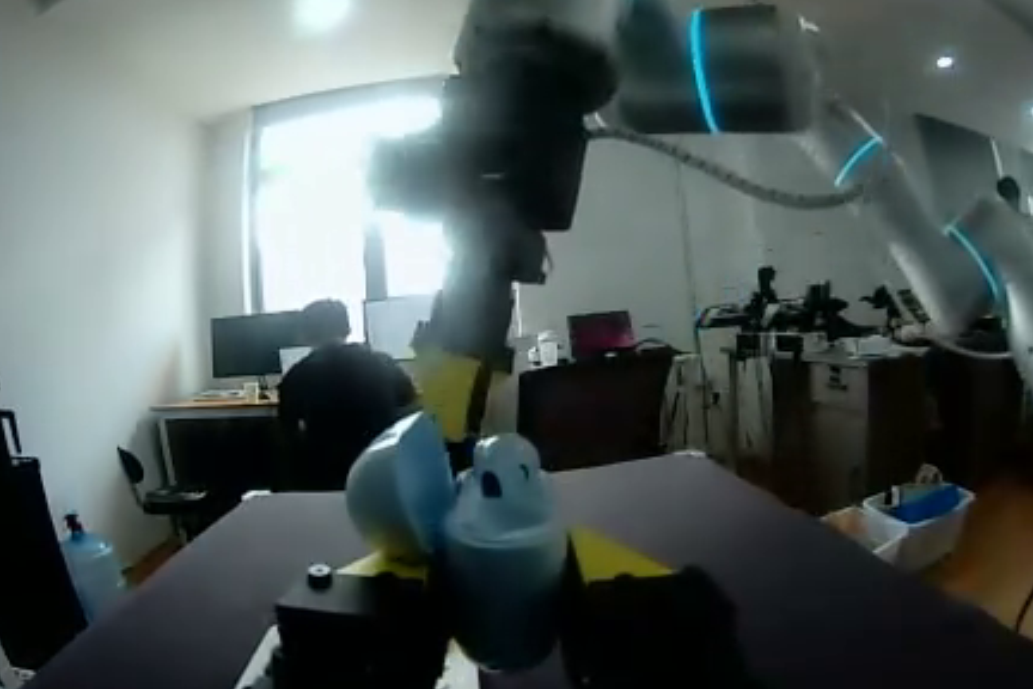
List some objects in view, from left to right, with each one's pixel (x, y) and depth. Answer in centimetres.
black office chair: [190, 510], 156.8 cm
wooden desk: [194, 407], 199.4 cm
computer monitor: [242, 345], 242.0 cm
computer monitor: [390, 324], 241.3 cm
computer monitor: [591, 336], 251.5 cm
black office chair: [596, 412], 128.3 cm
white plastic basket: [878, 534], 109.7 cm

